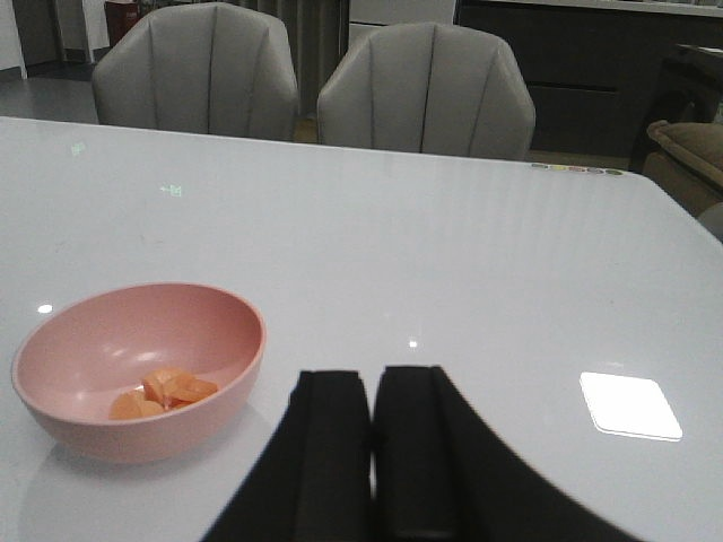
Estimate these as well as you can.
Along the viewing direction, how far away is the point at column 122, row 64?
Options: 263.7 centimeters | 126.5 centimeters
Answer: 126.5 centimeters
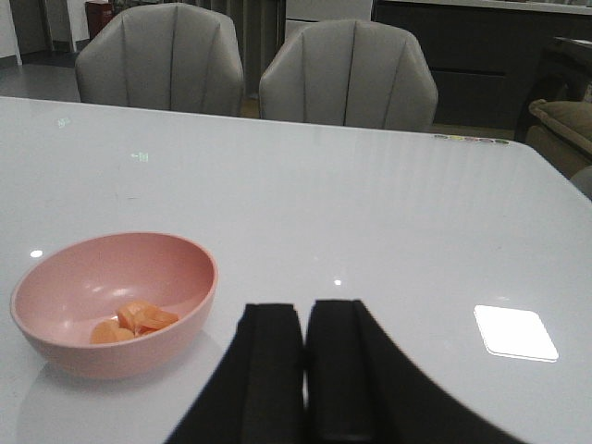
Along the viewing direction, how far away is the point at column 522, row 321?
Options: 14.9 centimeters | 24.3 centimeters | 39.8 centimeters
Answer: 39.8 centimeters
